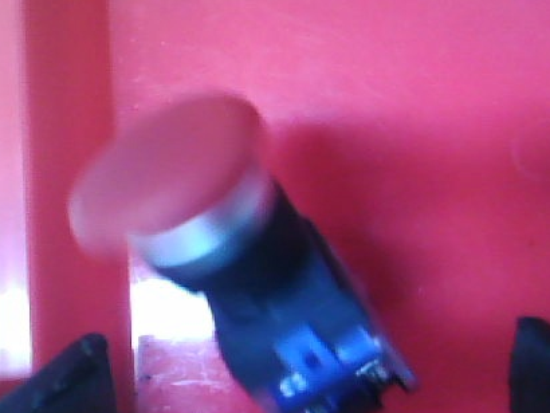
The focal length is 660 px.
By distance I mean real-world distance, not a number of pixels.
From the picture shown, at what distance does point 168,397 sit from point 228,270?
7.7 cm

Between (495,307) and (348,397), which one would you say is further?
(495,307)

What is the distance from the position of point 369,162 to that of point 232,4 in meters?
0.057

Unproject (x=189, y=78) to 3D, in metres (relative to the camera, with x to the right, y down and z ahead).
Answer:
(-0.023, -0.035, 0.181)

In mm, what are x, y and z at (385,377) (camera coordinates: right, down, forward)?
(20, 31, 118)

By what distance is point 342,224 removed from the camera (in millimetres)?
173

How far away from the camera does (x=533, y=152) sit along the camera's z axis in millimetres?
167

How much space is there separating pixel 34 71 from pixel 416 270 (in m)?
0.107

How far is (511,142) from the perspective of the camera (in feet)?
0.552

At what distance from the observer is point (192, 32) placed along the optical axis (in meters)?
0.182

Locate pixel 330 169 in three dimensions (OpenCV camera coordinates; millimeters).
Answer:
(15, -10, 174)

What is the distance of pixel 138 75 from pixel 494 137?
3.81 inches

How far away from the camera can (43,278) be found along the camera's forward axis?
15.9 cm

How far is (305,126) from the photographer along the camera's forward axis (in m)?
0.176

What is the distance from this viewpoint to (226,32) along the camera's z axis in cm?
18.1

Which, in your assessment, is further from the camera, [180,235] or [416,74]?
[416,74]

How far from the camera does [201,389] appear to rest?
17.5 centimetres

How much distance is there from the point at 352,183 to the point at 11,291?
0.284 feet

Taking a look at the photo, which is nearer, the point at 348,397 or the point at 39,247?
the point at 348,397

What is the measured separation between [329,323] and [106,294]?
7.9 cm

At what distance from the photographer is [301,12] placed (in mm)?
178
